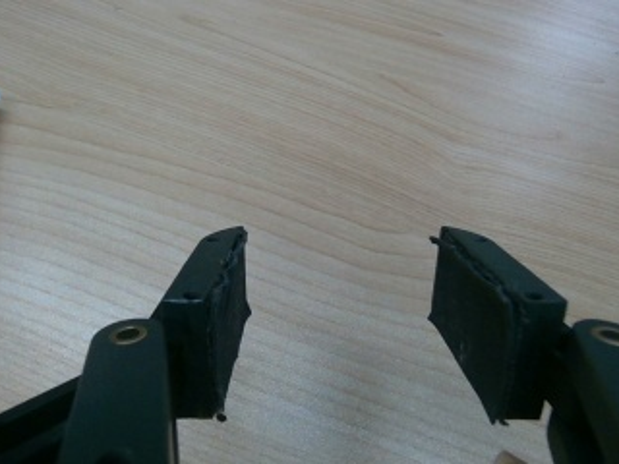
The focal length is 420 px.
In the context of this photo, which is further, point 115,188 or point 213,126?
point 213,126

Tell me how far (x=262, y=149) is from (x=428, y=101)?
9.3 cm

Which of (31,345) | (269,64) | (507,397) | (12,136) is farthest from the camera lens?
(269,64)

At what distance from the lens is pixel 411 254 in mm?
165

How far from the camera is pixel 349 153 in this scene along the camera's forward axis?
7.48 inches

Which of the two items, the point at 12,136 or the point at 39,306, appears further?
the point at 12,136

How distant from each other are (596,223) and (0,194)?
24.6 centimetres

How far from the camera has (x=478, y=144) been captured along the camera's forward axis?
0.668 feet

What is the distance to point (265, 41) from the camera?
0.23 m

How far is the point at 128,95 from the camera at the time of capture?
19.5 cm

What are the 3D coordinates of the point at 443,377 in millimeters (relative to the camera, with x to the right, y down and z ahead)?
(45, 48, 139)

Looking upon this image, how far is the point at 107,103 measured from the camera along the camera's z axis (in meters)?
0.19

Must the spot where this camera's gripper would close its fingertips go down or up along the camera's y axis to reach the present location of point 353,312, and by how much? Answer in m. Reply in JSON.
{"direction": "down", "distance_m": 0.022}

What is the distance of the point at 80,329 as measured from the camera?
5.27 inches

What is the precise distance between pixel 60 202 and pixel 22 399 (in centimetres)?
7.3

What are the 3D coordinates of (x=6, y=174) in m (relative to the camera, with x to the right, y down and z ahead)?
(-0.119, -0.023, 0.163)

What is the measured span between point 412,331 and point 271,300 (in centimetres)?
5.0

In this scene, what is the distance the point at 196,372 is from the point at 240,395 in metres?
0.06

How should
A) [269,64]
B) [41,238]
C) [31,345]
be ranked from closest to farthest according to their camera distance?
[31,345], [41,238], [269,64]

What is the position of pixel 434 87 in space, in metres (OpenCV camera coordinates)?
(0.066, -0.077, 0.223)

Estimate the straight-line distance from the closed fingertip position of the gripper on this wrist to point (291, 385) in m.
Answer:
0.05

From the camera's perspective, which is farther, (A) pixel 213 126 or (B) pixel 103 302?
(A) pixel 213 126

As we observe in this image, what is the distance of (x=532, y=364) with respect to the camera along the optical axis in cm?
7.1

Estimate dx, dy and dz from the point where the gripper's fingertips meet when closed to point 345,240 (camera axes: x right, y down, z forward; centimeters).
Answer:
(0.6, -0.3, 5.2)

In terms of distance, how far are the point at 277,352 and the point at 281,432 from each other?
0.02 meters

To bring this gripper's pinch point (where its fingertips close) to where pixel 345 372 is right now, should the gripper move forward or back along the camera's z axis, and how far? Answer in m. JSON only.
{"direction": "forward", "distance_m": 0.024}

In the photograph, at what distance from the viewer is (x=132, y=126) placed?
0.606ft
